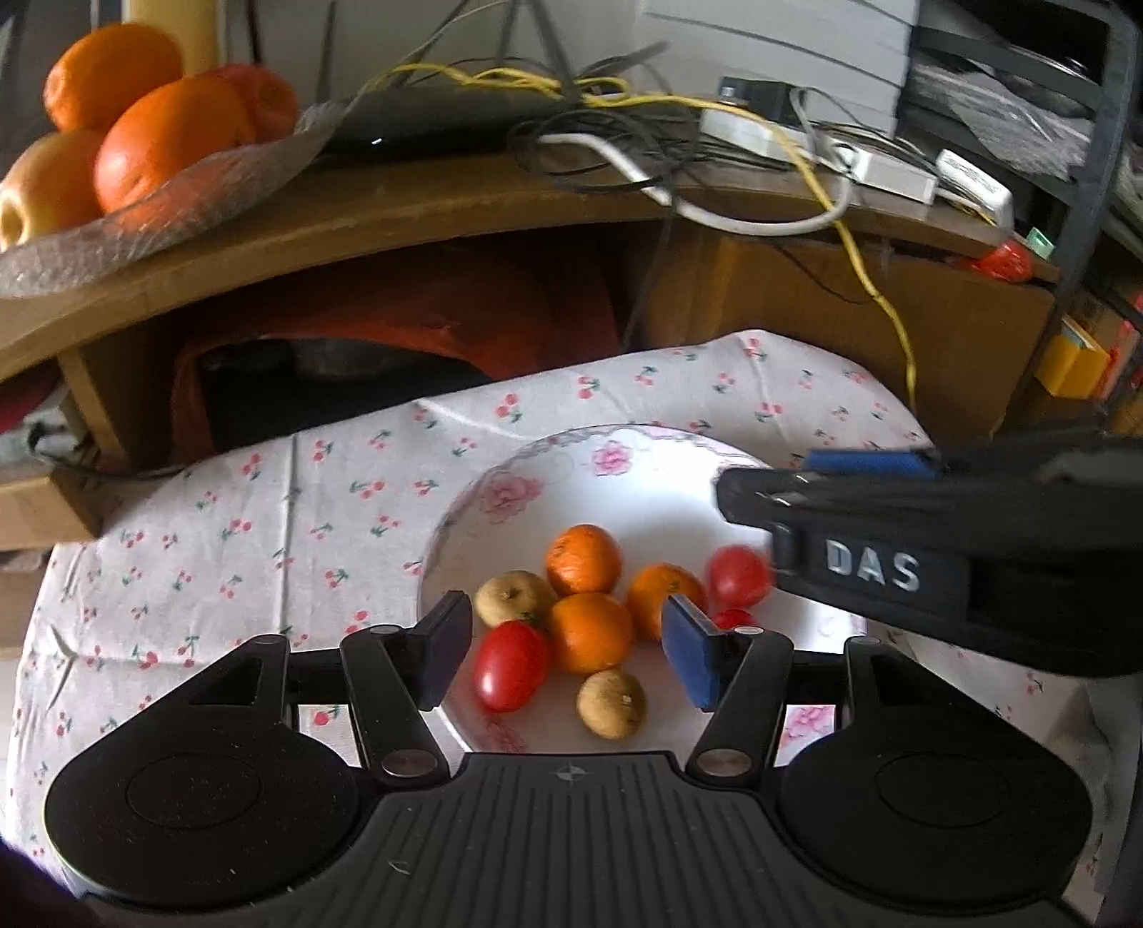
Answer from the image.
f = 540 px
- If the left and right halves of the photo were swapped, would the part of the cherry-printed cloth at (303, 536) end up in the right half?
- Yes
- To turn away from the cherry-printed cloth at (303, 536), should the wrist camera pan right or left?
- Right
